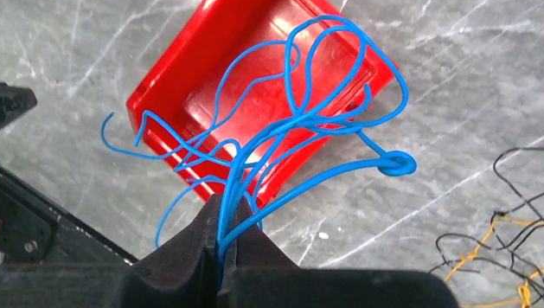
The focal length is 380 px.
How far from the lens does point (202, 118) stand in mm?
331

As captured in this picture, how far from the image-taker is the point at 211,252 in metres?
0.086

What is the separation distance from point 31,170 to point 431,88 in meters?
0.402

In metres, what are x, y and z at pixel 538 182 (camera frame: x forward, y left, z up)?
(0.294, -0.198, -0.022)

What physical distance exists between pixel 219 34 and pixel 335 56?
3.65 inches

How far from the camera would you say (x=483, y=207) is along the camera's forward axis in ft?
1.003

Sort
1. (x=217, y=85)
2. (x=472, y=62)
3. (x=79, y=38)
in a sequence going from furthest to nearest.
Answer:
(x=79, y=38)
(x=217, y=85)
(x=472, y=62)

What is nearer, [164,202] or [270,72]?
[270,72]

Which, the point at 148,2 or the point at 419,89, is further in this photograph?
the point at 148,2

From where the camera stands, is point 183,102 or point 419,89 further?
point 183,102

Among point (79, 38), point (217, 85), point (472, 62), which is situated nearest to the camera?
point (472, 62)

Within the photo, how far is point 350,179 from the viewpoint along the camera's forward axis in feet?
1.055

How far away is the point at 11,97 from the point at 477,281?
14.02 inches

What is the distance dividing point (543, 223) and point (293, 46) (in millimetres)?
235

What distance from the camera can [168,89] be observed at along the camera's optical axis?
0.277 metres

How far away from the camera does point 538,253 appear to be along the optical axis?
305 millimetres

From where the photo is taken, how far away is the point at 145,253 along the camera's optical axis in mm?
383

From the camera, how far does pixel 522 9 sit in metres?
0.272

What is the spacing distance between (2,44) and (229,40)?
0.254 metres

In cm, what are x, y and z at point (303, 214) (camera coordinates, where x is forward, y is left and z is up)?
(33.7, -2.7, -5.3)

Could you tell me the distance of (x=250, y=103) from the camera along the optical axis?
0.319 metres

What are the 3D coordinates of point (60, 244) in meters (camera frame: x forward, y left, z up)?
(0.401, 0.238, -0.101)

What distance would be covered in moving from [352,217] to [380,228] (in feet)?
0.080
